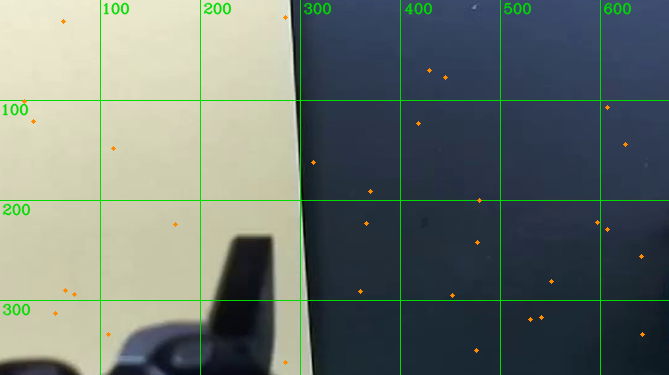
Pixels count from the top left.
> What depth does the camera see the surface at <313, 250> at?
24.3 in
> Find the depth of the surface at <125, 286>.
24.6 in
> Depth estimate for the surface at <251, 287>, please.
5.3 in
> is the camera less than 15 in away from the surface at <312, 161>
no
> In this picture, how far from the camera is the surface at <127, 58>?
21.8 in
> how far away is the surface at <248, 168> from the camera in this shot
23.0 in
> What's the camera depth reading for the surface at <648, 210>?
23.6 in
